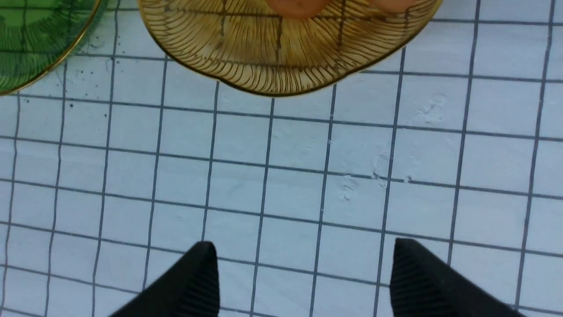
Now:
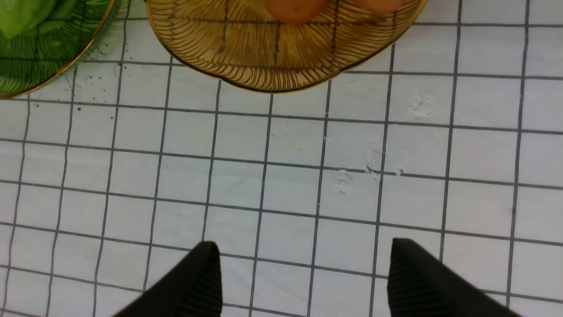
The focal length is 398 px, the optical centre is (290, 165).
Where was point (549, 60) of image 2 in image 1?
out of view
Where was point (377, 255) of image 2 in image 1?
[382, 263]
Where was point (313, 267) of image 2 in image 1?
[315, 273]
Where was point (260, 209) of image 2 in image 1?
[261, 214]
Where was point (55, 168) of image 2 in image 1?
[48, 167]
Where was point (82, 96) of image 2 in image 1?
[74, 92]
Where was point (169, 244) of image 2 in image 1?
[168, 247]
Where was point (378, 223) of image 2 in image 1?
[384, 231]
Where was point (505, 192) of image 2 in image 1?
[518, 202]
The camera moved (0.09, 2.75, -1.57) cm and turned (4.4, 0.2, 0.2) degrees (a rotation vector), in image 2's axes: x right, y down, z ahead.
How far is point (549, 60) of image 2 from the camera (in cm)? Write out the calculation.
Same point in image 1: out of view, so can't triangulate
Depth by eye: about 29.6 cm
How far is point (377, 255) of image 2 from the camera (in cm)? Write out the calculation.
Same point in image 1: (382, 263)
Lens distortion: small
Corrected for the turn = (382, 263) rotated by (-4.4, -0.2, -0.2) degrees = (383, 296)
Shift in y = 296 - 255 = 41 px
Pixels from centre = 296 - 165 = 131 px
Depth = (focal length * move down - pixels from centre * move ahead) / shift = (398 * 2.75 - 131 * (-1.57)) / 41 = (1094.5 - (-205.67)) / 41 = 1300.17 / 41 = 31.7 cm
